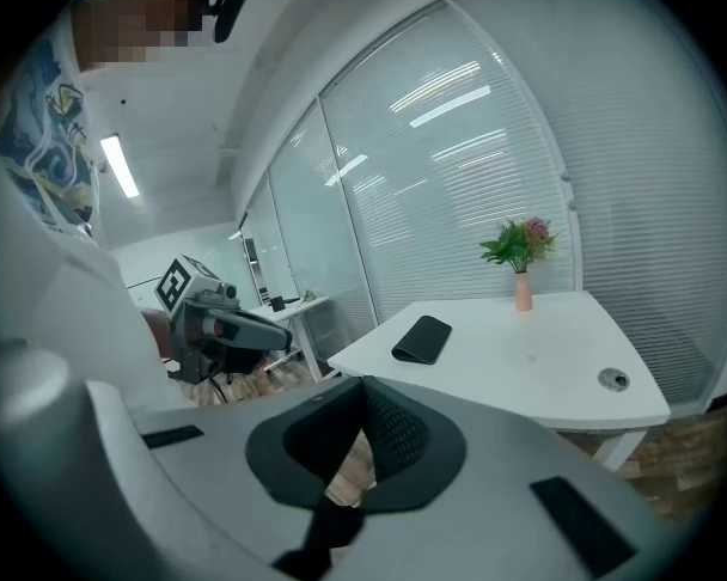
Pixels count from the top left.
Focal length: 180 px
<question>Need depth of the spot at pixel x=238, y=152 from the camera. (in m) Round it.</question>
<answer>2.57 metres or so.</answer>
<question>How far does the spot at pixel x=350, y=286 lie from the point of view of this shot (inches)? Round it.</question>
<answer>Maybe 55 inches.</answer>
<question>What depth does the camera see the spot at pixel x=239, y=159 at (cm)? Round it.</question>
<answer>Around 260 centimetres.</answer>
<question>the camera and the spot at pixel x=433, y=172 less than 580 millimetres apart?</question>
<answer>no</answer>
